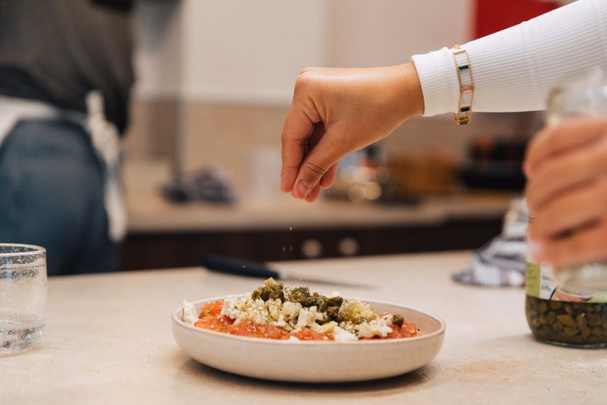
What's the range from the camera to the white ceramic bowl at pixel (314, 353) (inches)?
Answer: 32.3 inches
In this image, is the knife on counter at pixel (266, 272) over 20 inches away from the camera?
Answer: yes
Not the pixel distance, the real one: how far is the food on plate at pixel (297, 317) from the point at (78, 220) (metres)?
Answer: 0.779 metres
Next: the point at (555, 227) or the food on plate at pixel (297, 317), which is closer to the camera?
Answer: the point at (555, 227)
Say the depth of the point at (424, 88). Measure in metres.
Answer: 1.005 metres
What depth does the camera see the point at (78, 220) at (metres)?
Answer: 1.595 metres
